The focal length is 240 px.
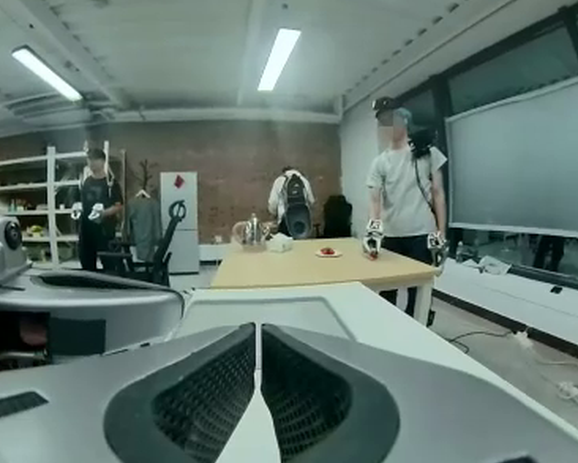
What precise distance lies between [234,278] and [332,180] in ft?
11.71

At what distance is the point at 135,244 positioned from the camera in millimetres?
3046

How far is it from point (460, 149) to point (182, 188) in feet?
11.31

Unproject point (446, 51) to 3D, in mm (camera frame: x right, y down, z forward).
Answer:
(1646, -1755, 1822)

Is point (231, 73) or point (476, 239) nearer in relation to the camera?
point (476, 239)

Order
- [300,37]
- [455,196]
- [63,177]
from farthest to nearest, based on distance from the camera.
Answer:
[63,177] > [455,196] > [300,37]

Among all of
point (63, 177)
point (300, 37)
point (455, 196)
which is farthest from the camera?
point (63, 177)

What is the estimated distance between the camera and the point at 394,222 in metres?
1.46

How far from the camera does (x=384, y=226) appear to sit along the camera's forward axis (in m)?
1.51

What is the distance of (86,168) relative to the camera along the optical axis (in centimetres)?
275.1

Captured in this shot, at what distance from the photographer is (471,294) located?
6.660 feet

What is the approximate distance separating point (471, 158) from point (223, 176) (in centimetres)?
337.0

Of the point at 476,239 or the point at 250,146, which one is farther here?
the point at 250,146

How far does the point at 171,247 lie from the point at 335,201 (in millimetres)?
2704

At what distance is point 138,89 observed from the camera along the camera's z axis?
2.75 m

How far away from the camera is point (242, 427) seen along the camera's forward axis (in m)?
0.28

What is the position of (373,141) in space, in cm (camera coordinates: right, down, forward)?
(125.0, -128.6, 326.5)

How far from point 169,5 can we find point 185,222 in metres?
2.55

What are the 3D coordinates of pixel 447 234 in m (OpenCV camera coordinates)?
(1.860, 0.063, 2.579)

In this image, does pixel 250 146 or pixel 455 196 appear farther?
pixel 250 146

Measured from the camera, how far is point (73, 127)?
9.289 feet

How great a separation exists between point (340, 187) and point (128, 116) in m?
3.75

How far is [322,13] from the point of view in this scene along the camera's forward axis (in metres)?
1.72
